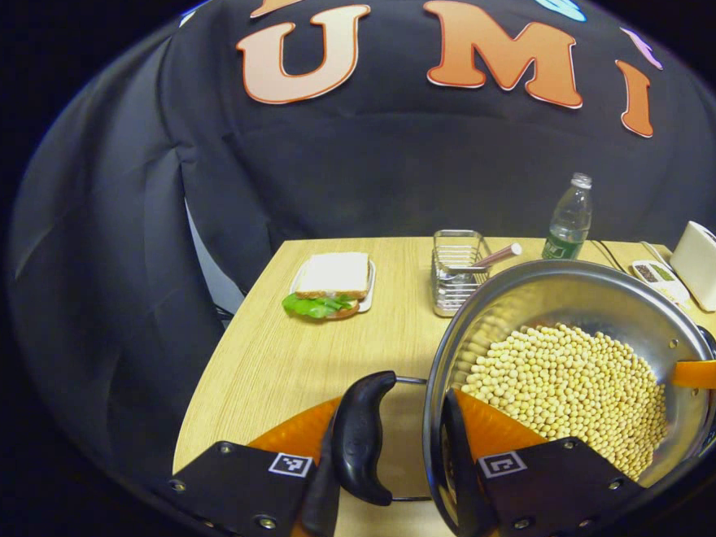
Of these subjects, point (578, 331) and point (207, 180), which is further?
point (207, 180)

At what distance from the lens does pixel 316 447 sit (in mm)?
75

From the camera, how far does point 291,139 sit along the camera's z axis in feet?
1.58

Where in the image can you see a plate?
(367,299)

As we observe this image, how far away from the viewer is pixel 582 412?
0.352 ft

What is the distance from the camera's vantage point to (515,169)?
0.45 metres

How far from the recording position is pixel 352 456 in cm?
7.3

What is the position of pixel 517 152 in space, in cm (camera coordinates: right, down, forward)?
(32.8, -28.5, 42.3)

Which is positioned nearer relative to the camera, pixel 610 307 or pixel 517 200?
pixel 610 307

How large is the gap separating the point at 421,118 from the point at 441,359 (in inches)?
19.77

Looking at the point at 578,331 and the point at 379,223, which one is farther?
the point at 379,223

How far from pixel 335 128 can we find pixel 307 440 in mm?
550

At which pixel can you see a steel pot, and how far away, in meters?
(589,298), 0.160 meters

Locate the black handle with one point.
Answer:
(361, 440)

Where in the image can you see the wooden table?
[279, 359]

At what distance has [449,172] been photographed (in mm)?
486

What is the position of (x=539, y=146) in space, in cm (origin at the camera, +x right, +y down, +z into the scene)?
(37.3, -30.2, 39.7)

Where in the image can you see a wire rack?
(455, 277)

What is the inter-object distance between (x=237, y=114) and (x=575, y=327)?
0.71m

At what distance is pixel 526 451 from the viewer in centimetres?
5.1

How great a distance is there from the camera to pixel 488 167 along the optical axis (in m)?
0.46

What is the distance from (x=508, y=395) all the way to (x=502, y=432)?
90 millimetres
